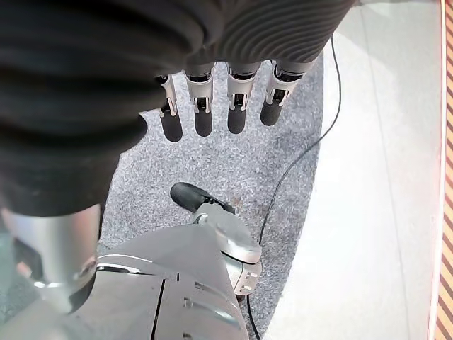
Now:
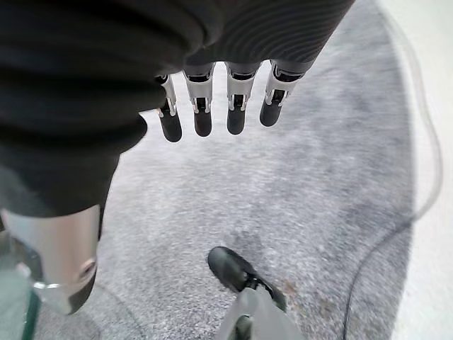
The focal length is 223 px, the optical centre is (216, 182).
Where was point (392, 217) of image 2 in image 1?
[305, 139]
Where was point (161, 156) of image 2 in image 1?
hidden
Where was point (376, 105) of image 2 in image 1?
hidden
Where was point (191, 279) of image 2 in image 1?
[159, 212]
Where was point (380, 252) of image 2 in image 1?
[297, 165]
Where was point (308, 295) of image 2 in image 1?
[250, 204]
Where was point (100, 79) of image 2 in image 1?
on the gripper
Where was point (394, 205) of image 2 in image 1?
[306, 129]
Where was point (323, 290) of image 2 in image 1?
[260, 198]
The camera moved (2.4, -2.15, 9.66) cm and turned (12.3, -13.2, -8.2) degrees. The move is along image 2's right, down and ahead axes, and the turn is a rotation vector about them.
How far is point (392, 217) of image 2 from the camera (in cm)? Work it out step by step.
Match in image 1: (305, 139)
Lens distortion: small
Without the rotation = (305, 139) rotated by (-12.3, 13.2, 8.2) degrees = (373, 204)
Shift in x = 373 - 392 = -19 px
Pixels from centre = 373 - 216 = 157 px
Depth = (focal length * move right - pixels from centre * move ahead) / shift = (223 * 2.4 - 157 * 9.66) / (-19) = (535.2 - 1516.62) / (-19) = -981.42 / (-19) = 51.7 cm
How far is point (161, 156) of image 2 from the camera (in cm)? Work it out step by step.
Match in image 1: hidden, so can't triangulate
Depth by eye: about 63.7 cm
